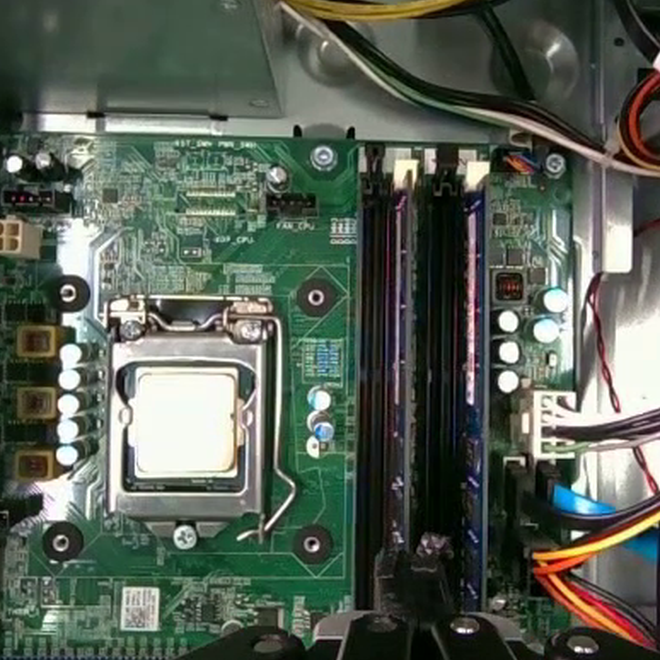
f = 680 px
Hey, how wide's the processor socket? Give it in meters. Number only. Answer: 0.049
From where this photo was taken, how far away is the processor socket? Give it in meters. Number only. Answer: 0.199
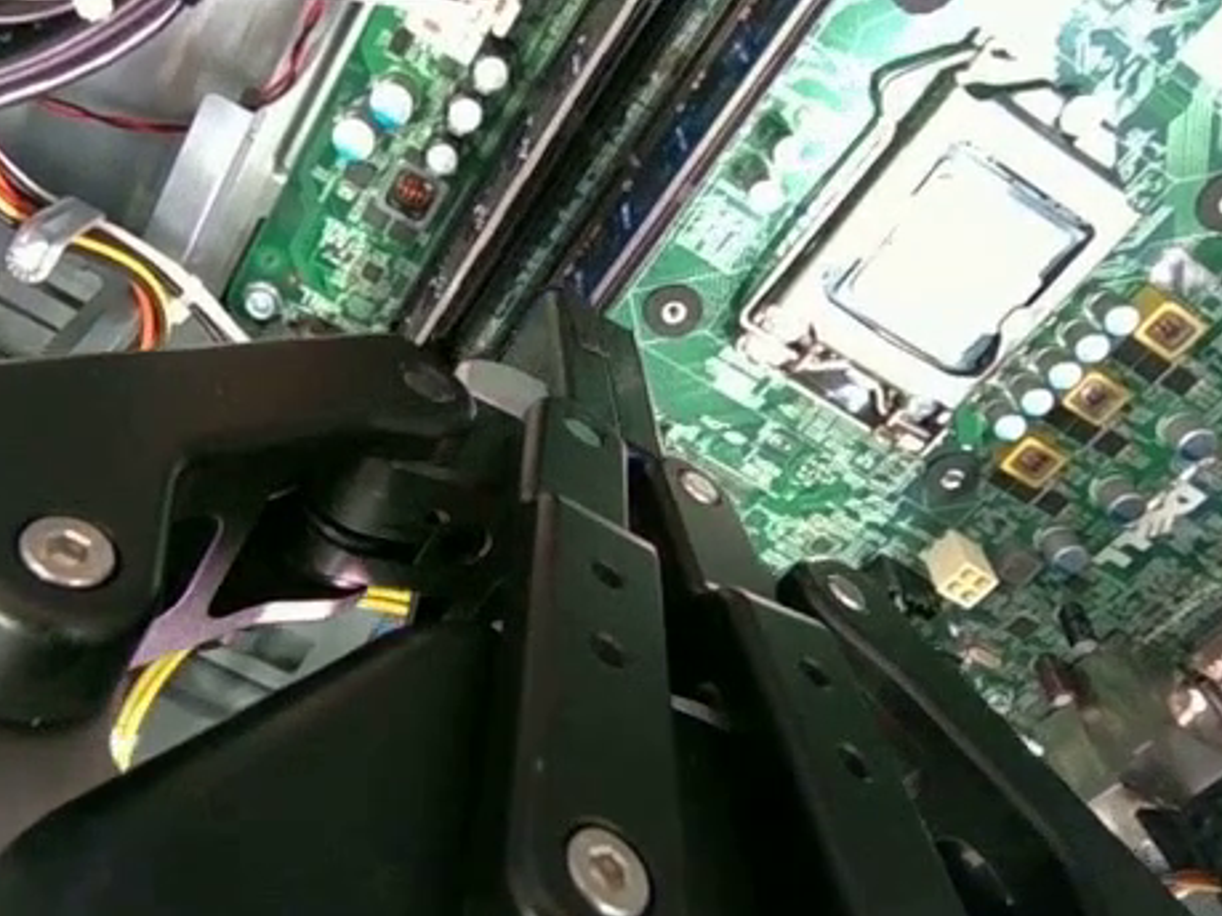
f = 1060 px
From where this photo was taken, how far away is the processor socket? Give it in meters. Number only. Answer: 0.201
